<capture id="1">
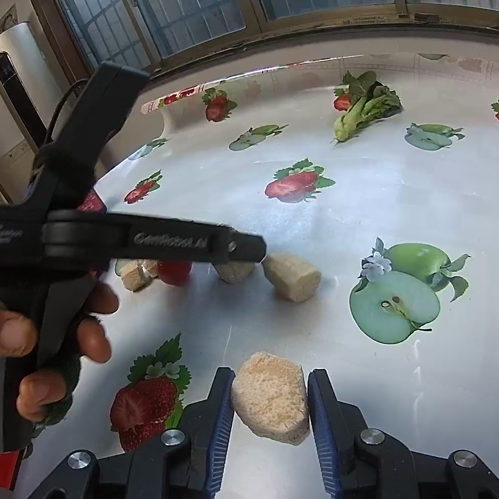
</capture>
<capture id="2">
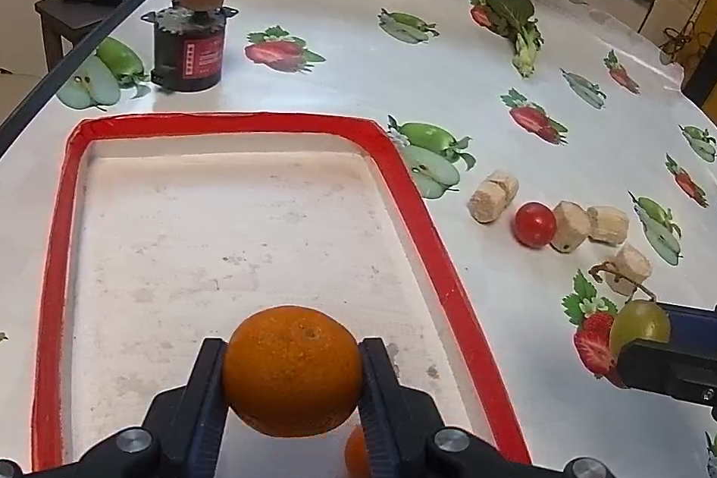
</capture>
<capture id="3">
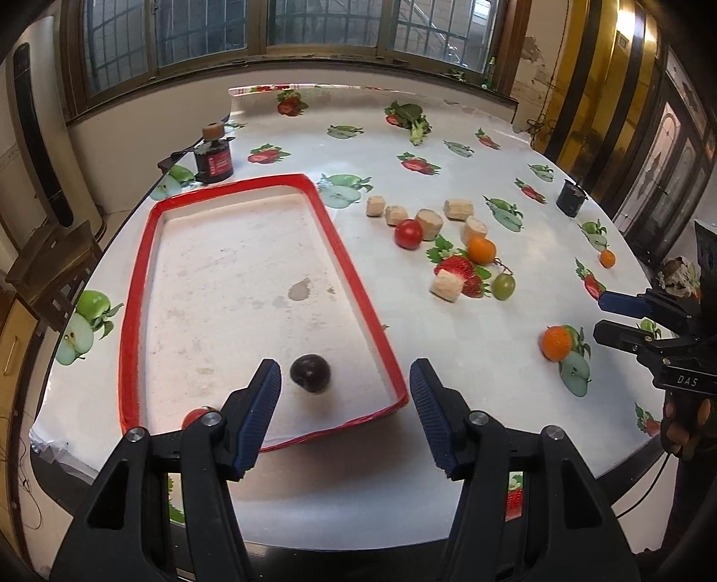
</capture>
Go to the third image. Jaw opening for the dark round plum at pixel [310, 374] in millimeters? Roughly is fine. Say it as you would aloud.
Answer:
thirty-one millimetres
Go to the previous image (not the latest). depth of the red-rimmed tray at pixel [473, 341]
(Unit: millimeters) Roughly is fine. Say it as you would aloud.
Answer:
two hundred twenty-three millimetres
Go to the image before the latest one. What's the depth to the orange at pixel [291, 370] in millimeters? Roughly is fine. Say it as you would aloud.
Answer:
one hundred four millimetres
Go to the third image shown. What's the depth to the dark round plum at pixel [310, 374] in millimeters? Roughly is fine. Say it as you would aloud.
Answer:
one hundred eighty-three millimetres
